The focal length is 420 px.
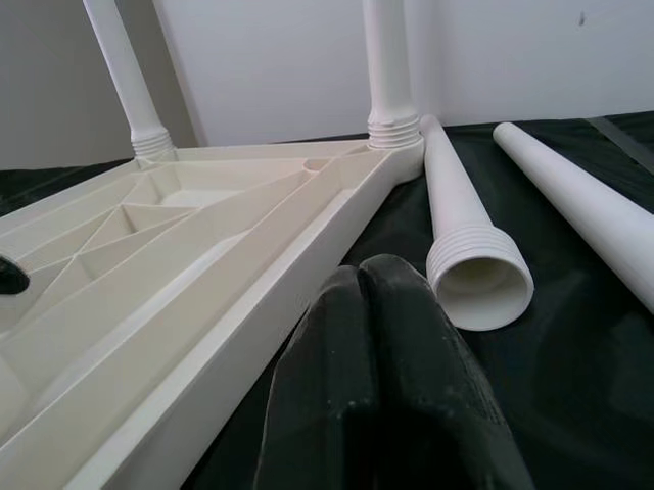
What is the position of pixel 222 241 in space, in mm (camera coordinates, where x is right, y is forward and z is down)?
(-81, 320, 2)

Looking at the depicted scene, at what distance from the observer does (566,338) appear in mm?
171

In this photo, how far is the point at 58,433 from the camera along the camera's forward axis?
13.0cm

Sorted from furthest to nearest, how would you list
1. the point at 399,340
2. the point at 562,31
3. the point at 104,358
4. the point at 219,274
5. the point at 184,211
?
the point at 562,31, the point at 184,211, the point at 219,274, the point at 104,358, the point at 399,340

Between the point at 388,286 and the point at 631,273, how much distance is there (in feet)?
0.512

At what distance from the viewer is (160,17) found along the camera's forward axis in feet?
1.971

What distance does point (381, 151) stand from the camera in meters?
0.344

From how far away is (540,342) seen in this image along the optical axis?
171 mm

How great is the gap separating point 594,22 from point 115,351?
569mm

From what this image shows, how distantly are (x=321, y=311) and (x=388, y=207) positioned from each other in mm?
262

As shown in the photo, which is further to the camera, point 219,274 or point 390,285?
point 219,274

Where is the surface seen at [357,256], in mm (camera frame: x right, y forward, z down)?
(19, 263, 12)

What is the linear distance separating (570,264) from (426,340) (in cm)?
19.5

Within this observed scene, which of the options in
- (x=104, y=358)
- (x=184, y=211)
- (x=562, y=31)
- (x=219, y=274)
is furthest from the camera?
(x=562, y=31)

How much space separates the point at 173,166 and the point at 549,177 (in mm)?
381

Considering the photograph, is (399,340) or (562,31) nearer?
(399,340)

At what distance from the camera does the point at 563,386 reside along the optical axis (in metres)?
0.152

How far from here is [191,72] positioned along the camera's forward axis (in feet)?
2.041

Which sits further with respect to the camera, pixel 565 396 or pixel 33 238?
pixel 33 238

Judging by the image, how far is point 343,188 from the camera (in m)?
0.334

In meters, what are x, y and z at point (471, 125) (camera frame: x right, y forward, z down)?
(0.182, 0.519, -0.142)

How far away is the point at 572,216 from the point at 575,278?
0.039 metres

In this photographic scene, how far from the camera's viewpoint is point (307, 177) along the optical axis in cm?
33.6
